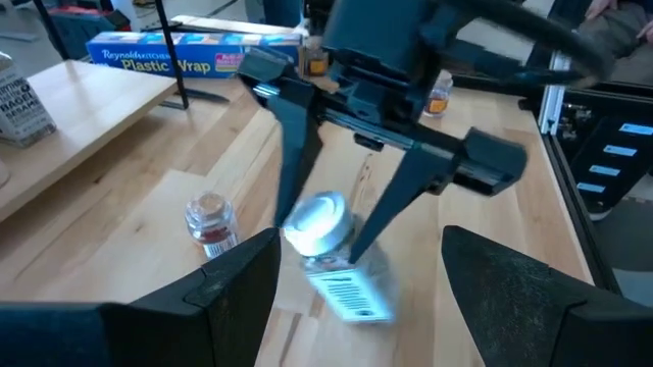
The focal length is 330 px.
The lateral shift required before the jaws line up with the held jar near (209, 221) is 0.108 metres left.
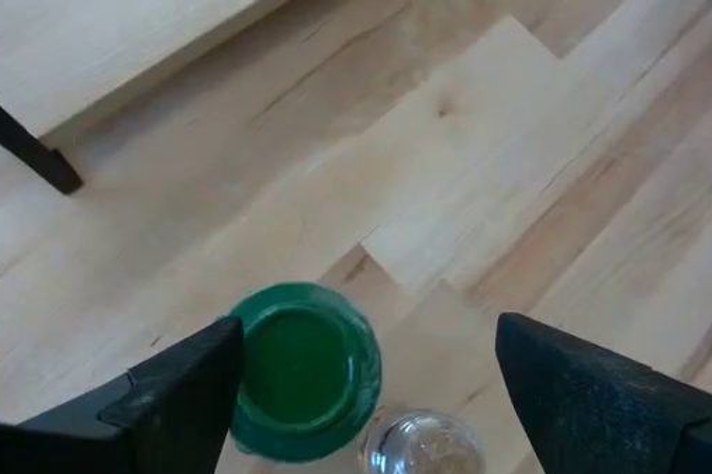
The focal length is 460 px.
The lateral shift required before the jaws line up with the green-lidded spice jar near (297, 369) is 0.016 metres left.
